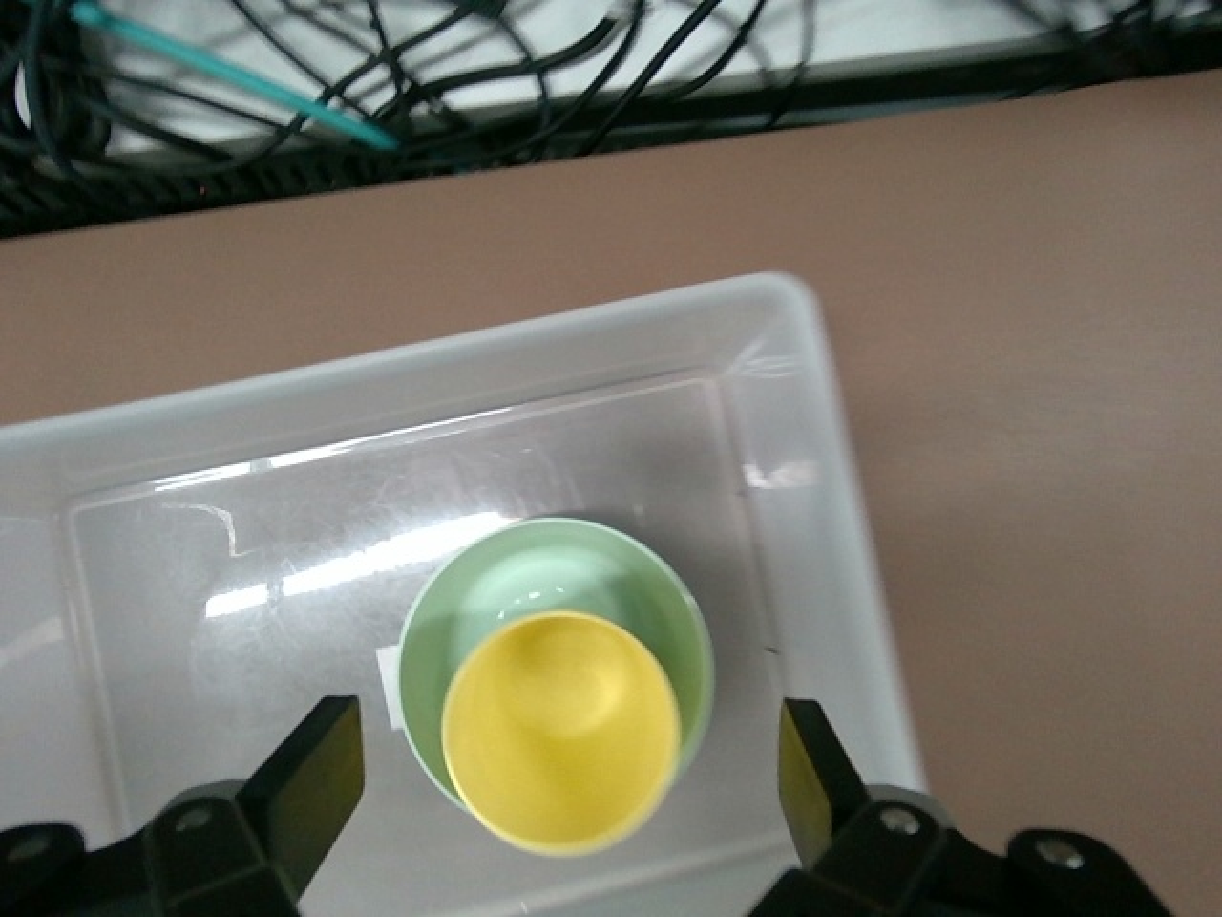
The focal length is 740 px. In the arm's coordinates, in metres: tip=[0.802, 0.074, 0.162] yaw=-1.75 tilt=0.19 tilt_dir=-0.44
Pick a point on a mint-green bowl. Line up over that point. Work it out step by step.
Mint-green bowl: at (541, 564)
Spot straight below the gripper: (575, 654)
Gap right in the picture ~ -0.015 m
Gap up in the picture ~ 0.036 m
Picture right, in the arm's axes = (cos(yaw), sin(yaw)) = (cos(-1.75), sin(-1.75)) = (-0.178, -0.984)
Picture up, in the arm's axes = (-sin(yaw), cos(yaw)) = (0.984, -0.178)
Move = gap right * picture right + gap up * picture up = -0.015 * (-0.178, -0.984) + 0.036 * (0.984, -0.178) = (0.038, 0.008) m
Target = tip + move = (0.802, 0.074) + (0.038, 0.008) = (0.840, 0.082) m
Distance to move = sqrt(0.038**2 + 0.008**2) = 0.039 m
Lined up before the move (within 0.02 m)? 0.039 >= 0.02, so no
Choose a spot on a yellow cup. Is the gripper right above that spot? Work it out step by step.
Yellow cup: at (562, 711)
Spot straight below the gripper: (575, 654)
Gap right in the picture ~ -0.005 m
Gap up in the picture ~ -0.023 m
Picture right, in the arm's axes = (cos(yaw), sin(yaw)) = (cos(-1.75), sin(-1.75)) = (-0.178, -0.984)
Picture up, in the arm's axes = (-sin(yaw), cos(yaw)) = (0.984, -0.178)
Move = gap right * picture right + gap up * picture up = -0.005 * (-0.178, -0.984) + (-0.023) * (0.984, -0.178) = (-0.022, 0.009) m
Target = tip + move = (0.802, 0.074) + (-0.022, 0.009) = (0.780, 0.083) m
Distance to move = sqrt((-0.022)**2 + 0.009**2) = 0.024 m
Lined up (within 0.02 m)? 0.024 >= 0.02, so no
